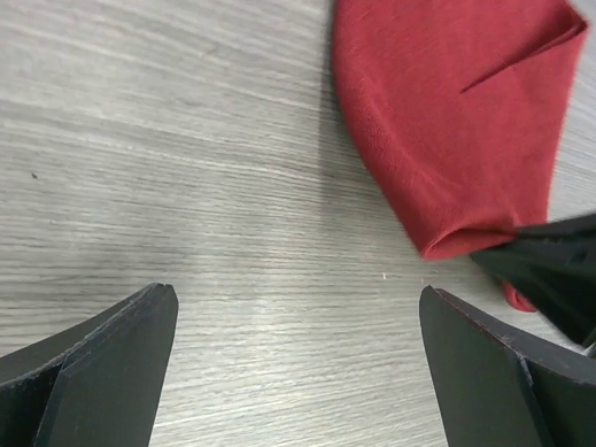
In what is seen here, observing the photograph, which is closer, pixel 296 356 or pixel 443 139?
pixel 296 356

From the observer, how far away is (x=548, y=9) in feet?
1.170

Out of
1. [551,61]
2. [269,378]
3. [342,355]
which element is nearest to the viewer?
[269,378]

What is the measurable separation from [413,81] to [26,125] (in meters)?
0.211

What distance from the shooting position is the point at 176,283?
19.9 cm

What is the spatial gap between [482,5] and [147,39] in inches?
9.44

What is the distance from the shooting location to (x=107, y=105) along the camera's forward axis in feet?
0.602

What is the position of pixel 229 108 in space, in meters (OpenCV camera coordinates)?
(-0.032, -0.053, 0.214)

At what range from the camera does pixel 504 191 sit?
0.329 meters

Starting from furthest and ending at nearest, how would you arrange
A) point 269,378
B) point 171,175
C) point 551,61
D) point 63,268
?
point 551,61 > point 269,378 > point 171,175 > point 63,268

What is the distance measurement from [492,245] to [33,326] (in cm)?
22.7

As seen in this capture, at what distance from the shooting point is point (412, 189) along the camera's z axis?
0.773ft

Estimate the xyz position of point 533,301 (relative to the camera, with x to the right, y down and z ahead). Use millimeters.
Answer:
(135, 45, 253)

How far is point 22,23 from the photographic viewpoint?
168mm

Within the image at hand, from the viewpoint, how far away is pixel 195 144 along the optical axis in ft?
0.670

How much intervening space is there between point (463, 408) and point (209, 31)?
0.185 meters

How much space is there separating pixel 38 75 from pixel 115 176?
0.045 metres

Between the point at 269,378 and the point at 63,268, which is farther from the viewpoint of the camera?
the point at 269,378

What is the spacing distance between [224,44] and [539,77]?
26.0 cm

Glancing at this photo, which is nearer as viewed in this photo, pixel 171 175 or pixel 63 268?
pixel 63 268

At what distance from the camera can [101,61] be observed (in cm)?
18.3

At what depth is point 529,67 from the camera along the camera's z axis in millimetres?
341

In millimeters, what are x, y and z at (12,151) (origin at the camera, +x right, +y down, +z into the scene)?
(-103, -26, 165)
